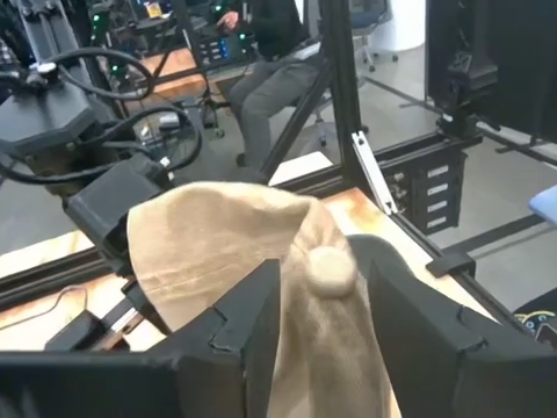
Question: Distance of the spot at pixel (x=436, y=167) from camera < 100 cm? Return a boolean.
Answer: True

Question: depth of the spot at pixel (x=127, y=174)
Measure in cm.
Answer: 25.2 cm

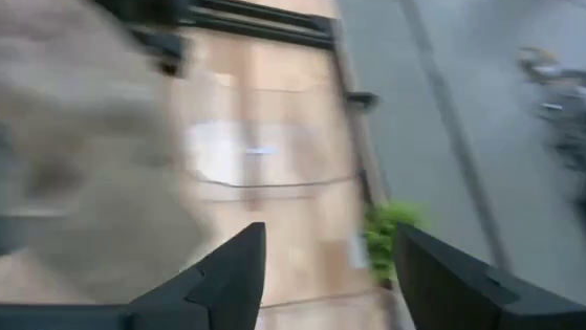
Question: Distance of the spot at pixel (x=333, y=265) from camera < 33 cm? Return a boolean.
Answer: False

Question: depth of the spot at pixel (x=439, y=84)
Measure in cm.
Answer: 231.0 cm

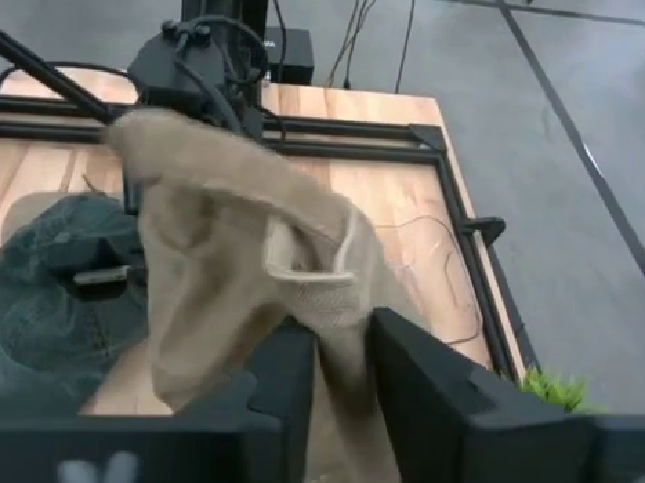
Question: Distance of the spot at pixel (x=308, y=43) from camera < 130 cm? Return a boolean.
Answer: False

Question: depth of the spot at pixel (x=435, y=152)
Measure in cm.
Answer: 78.5 cm

